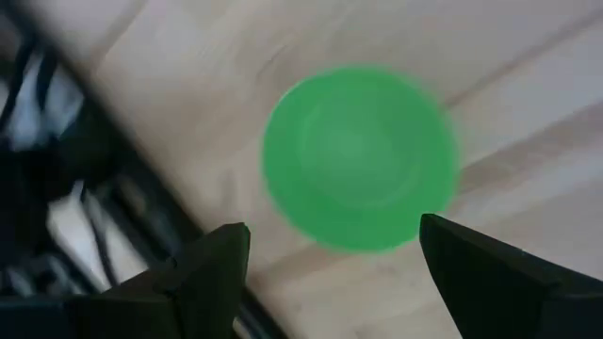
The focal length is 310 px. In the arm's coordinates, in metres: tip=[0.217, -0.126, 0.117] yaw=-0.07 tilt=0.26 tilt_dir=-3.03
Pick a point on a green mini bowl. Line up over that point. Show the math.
Green mini bowl: pixel (358, 154)
Where the gripper would land: (363, 131)
Offset right in the picture ≈ -0.003 m
Offset up in the picture ≈ -0.018 m
Picture right, in the arm's axes = (cos(yaw), sin(yaw)) = (cos(-0.07), sin(-0.07)) = (0.998, -0.070)
Picture up, in the arm's axes = (-sin(yaw), cos(yaw)) = (0.070, 0.998)
Move = offset right × picture right + offset up × picture up = -0.003 × (0.998, -0.070) + (-0.018) × (0.070, 0.998) = (-0.004, -0.018) m
Target = tip + move = (0.217, -0.126) + (-0.004, -0.018) = (0.213, -0.144) m
Length of the move = √((-0.004)² + (-0.018)²) = 0.018 m
Lined up before moving (within 0.02 m)? 0.018 < 0.02, so yes
